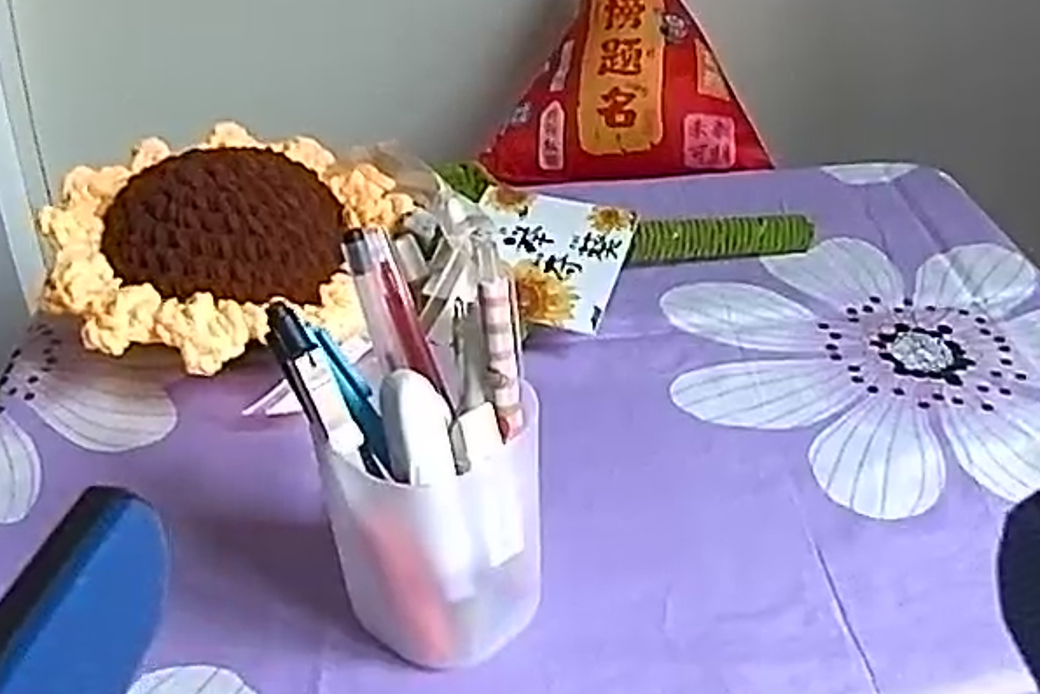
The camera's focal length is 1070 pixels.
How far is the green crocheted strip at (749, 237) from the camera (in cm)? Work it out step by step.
True span ~ 11.1 cm
Edge pixels: (631, 243), (816, 235)
Span in pixels = sqrt((816 - 631)**2 + (243 - 235)**2) = 185 px
Distance from the camera = focal length * true span / span in pixels = 1070 * 11.1 / 185 = 64.2 cm
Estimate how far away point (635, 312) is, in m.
0.565
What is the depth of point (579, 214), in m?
0.598
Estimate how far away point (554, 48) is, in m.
0.866
